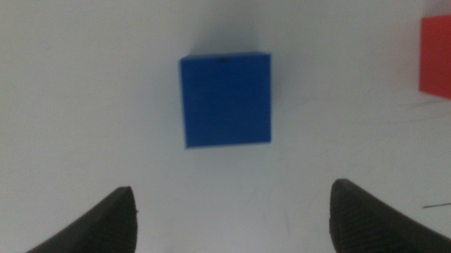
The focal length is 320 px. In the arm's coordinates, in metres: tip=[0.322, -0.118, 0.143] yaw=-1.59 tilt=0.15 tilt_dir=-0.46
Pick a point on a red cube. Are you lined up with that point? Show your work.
Red cube: at (435, 24)
Spot straight below the gripper: (220, 132)
Error right in the image ~ 0.138 m
Error up in the image ~ 0.070 m
Image right, in the arm's axes = (cos(yaw), sin(yaw)) = (cos(-1.59), sin(-1.59)) = (-0.019, -1.000)
Image up, in the arm's axes = (-sin(yaw), cos(yaw)) = (1.000, -0.019)
Move = error right * image right + error up * image up = 0.138 * (-0.019, -1.000) + 0.070 * (1.000, -0.019) = (0.067, -0.139) m
Goal = tip + move = (0.322, -0.118) + (0.067, -0.139) = (0.389, -0.257) m
Length of the move = sqrt(0.067**2 + (-0.139)**2) = 0.154 m
Lined up (within 0.02 m)? 0.154 >= 0.02, so no
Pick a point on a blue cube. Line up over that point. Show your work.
Blue cube: at (226, 79)
Spot straight below the gripper: (220, 132)
Error right in the image ~ 0.001 m
Error up in the image ~ 0.043 m
Image right, in the arm's axes = (cos(yaw), sin(yaw)) = (cos(-1.59), sin(-1.59)) = (-0.019, -1.000)
Image up, in the arm's axes = (-sin(yaw), cos(yaw)) = (1.000, -0.019)
Move = error right * image right + error up * image up = 0.001 * (-0.019, -1.000) + 0.043 * (1.000, -0.019) = (0.043, -0.002) m
Goal = tip + move = (0.322, -0.118) + (0.043, -0.002) = (0.365, -0.120) m
Length of the move = sqrt(0.043**2 + (-0.002)**2) = 0.043 m
Lined up before the move (within 0.02 m)? 0.043 >= 0.02, so no
